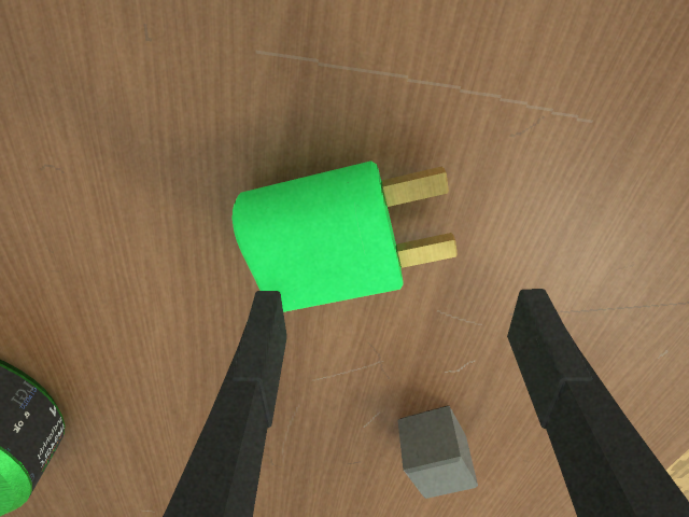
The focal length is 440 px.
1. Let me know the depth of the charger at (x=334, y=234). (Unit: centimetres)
11.5
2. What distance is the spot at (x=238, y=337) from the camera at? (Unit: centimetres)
17.1
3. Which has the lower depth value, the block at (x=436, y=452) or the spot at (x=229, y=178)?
spot at (x=229, y=178)
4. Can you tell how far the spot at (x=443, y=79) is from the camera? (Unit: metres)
0.114
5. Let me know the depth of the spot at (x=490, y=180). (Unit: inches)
5.2
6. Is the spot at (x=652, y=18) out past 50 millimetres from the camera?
yep
